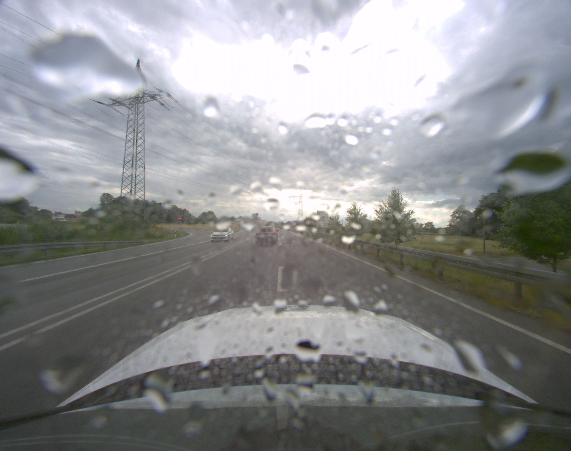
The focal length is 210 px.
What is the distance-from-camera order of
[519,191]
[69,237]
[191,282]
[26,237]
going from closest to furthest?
1. [191,282]
2. [519,191]
3. [26,237]
4. [69,237]

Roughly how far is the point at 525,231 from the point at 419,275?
4.65 metres

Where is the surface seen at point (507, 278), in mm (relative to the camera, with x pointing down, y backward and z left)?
(1040, -4190, -4276)

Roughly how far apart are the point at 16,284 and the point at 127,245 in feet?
45.1

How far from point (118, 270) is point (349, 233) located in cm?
2492

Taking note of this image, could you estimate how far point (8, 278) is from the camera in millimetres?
6912

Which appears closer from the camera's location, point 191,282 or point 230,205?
point 191,282

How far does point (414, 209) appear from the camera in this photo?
17.4 metres

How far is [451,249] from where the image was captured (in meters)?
28.7

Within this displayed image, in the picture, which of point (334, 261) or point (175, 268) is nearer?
point (175, 268)

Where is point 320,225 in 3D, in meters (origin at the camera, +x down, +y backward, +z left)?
(0.19, -29.39, -4.29)

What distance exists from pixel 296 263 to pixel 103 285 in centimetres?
603

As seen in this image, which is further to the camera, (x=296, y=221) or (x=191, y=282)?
(x=296, y=221)

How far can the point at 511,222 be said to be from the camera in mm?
8464

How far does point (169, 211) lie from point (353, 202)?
31.5 m

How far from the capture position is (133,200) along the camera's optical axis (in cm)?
4123

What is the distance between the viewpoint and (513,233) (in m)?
8.19

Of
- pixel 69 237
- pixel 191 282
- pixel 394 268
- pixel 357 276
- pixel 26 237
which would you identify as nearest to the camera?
pixel 191 282

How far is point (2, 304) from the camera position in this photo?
437 centimetres

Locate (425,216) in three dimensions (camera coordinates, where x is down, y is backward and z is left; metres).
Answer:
(-1.11, -31.18, -19.90)

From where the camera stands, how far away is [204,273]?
7.00 m

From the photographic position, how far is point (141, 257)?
36.8 feet

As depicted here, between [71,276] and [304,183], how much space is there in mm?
24856
